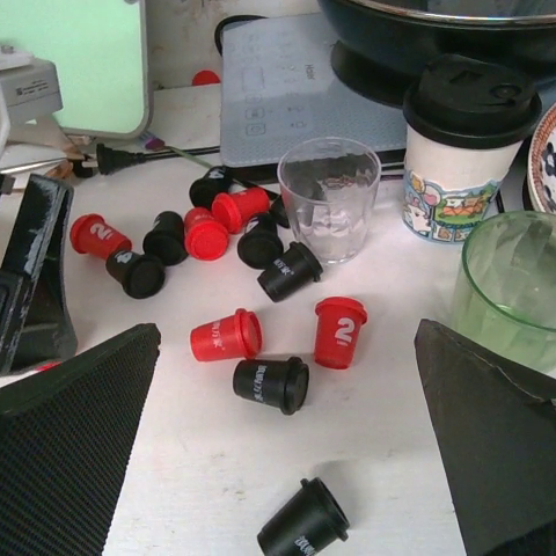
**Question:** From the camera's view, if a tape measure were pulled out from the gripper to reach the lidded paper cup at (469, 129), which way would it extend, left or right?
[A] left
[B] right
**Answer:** B

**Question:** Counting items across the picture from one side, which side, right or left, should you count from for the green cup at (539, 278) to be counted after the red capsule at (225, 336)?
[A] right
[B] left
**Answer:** B

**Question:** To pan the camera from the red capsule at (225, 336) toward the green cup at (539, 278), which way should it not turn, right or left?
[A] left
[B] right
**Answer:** A

